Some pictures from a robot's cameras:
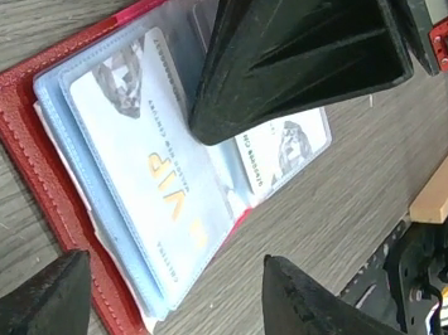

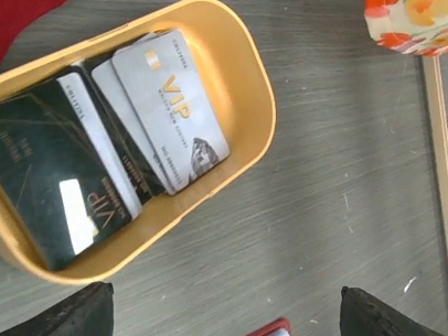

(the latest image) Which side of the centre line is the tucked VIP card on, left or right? left
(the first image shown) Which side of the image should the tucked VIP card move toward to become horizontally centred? right
